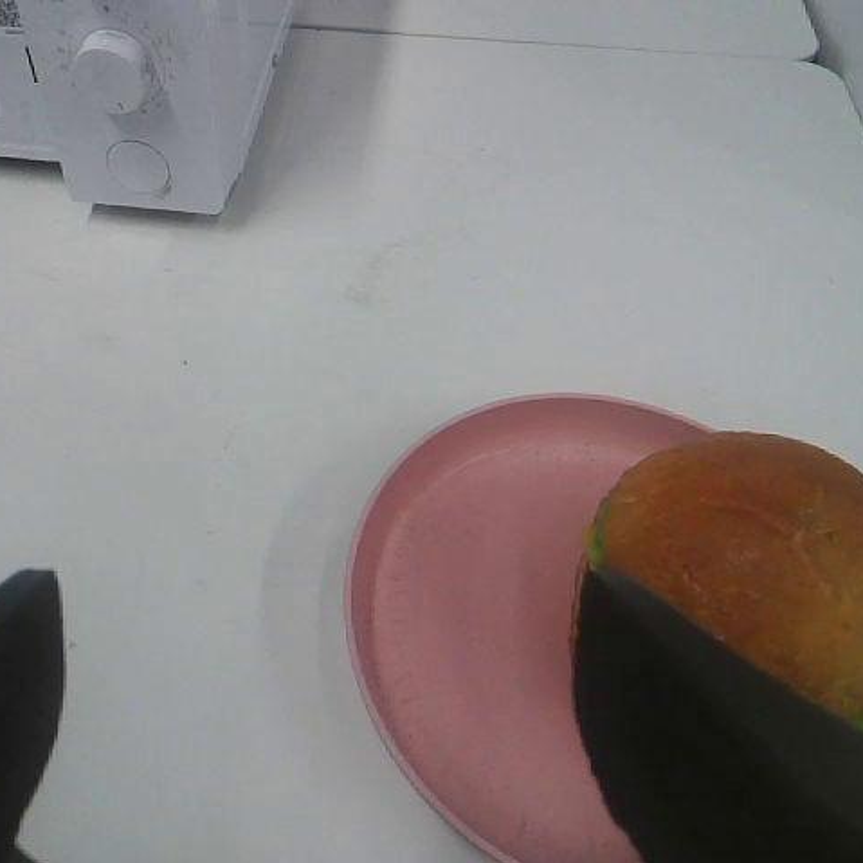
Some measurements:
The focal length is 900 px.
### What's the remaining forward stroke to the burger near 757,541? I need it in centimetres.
13.0cm.

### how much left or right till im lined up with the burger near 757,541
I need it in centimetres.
Right: 13.1cm.

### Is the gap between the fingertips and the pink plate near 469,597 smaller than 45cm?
Yes.

